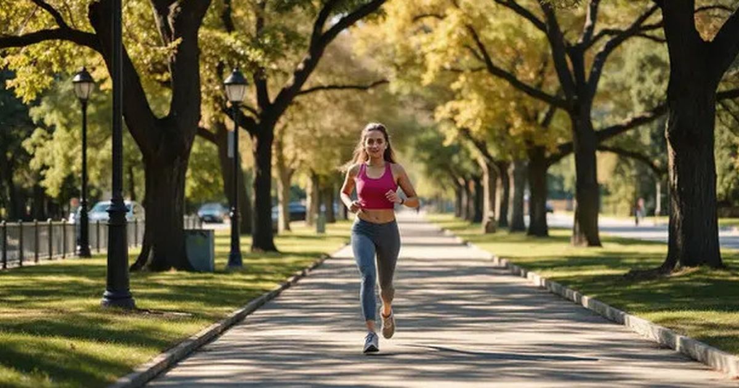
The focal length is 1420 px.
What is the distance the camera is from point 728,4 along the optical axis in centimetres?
3478

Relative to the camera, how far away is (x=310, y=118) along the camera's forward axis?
5500 centimetres

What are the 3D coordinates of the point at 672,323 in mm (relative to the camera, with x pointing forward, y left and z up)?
(15391, -3282, -1405)

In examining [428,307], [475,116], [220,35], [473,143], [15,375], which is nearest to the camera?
[15,375]

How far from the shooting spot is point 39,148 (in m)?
58.8

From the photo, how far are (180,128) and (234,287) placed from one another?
445 centimetres

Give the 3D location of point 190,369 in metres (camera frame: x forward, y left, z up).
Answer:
(12.23, 1.54, -1.51)

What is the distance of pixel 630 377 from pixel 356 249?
285 centimetres

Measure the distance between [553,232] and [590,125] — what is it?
23.4 meters

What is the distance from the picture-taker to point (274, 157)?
58.6m

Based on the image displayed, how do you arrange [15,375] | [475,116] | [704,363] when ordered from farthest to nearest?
[475,116] → [704,363] → [15,375]

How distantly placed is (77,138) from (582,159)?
2469 cm

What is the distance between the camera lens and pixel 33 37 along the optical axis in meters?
25.5

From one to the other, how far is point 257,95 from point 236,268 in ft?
35.1

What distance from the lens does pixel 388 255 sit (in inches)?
511

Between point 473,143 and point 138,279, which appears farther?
point 473,143

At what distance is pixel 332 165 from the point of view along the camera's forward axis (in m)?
63.5

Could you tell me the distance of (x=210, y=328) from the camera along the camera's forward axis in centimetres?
1537

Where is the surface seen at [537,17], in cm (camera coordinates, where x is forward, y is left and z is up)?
(4275, -507, 531)

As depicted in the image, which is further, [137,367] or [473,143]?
[473,143]

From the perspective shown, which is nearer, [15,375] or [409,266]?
[15,375]

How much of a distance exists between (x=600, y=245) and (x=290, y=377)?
29.2 meters

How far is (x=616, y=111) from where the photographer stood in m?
59.7
